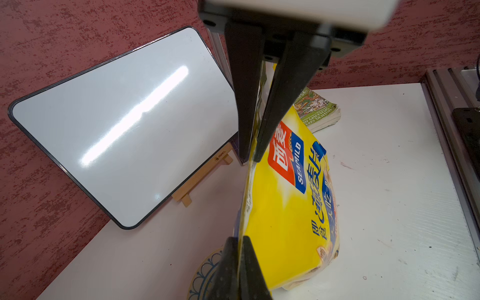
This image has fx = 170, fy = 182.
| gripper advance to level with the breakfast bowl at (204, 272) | 91mm. |
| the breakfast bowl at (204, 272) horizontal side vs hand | Left. |
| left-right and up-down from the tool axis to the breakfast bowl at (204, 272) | 54mm to the left, then 194mm down. |
